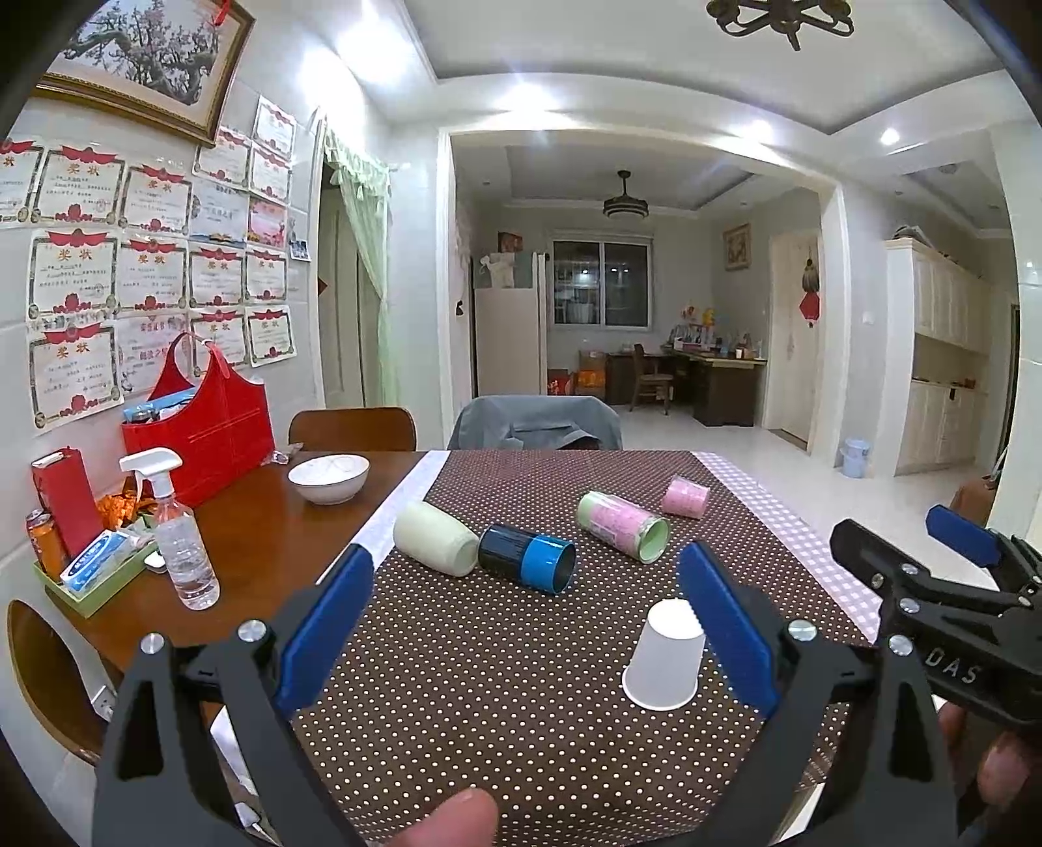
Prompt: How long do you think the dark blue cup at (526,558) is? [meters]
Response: roughly 0.122 m

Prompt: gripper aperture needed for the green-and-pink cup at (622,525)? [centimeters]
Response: roughly 6.6 cm

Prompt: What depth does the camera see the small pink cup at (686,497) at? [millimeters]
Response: roughly 607 mm

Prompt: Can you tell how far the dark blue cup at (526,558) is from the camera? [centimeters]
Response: roughly 44.9 cm

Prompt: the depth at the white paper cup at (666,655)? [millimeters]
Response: roughly 270 mm

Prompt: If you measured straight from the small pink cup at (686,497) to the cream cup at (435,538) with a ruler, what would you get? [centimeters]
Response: roughly 39.5 cm

